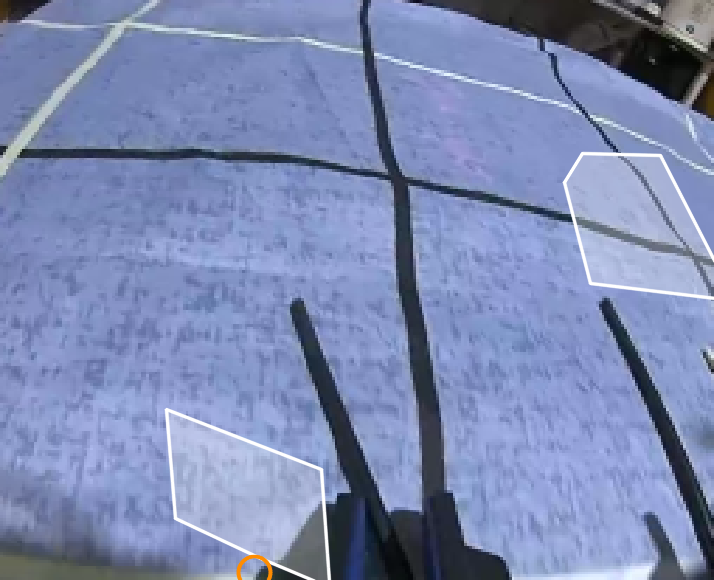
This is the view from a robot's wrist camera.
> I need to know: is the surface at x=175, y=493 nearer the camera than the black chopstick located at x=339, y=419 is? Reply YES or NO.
YES
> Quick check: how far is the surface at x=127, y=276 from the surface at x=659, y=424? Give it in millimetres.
roughly 185 millimeters
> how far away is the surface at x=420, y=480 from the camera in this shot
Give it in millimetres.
roughly 130 millimeters
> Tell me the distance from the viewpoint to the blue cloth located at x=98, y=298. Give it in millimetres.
roughly 145 millimeters
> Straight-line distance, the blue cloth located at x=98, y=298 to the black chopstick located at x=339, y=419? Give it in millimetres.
roughly 80 millimeters
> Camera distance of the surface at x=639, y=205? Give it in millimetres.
roughly 266 millimeters
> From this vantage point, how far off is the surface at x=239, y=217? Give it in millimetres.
roughly 181 millimeters
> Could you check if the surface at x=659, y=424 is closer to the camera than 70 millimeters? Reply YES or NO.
NO
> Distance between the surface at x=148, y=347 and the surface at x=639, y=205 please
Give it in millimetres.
roughly 258 millimeters
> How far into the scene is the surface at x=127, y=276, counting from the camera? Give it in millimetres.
roughly 153 millimeters
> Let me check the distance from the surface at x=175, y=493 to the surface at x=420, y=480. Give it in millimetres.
roughly 62 millimeters
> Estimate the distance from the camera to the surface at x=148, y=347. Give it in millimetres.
roughly 138 millimeters
